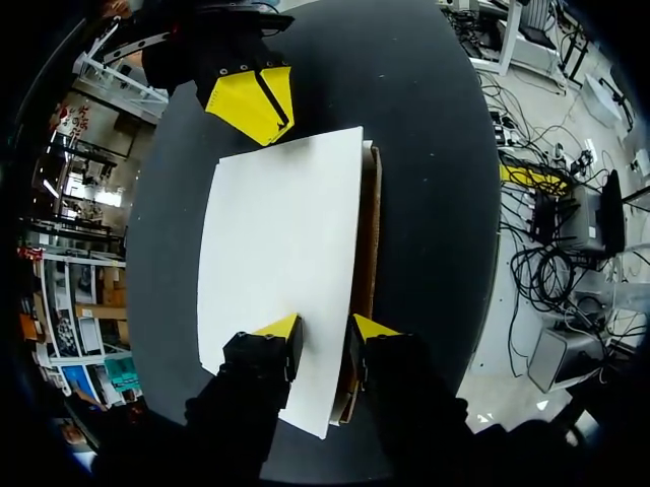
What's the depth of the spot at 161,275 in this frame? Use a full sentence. The distance from the camera to the spot at 161,275 is 26.6 centimeters.
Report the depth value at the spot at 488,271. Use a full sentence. From where the picture was taken, the spot at 488,271 is about 12.1 centimeters away.
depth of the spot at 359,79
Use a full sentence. The range from the camera to the spot at 359,79 is 17.4 centimeters.
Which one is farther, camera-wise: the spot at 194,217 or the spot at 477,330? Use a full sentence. Seen from the camera, of the spot at 194,217 and the spot at 477,330 the further one is the spot at 194,217.
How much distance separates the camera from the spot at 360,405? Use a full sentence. The camera sees the spot at 360,405 at a depth of 13.9 centimeters.
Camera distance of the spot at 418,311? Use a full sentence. From where the picture was taken, the spot at 418,311 is about 13.7 centimeters away.
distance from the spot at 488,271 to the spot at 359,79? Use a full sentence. The vector from the spot at 488,271 to the spot at 359,79 has a length of 21.1 centimeters.
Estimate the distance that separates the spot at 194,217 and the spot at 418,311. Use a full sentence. A string stretched from the spot at 194,217 to the spot at 418,311 would measure 27.0 centimeters.
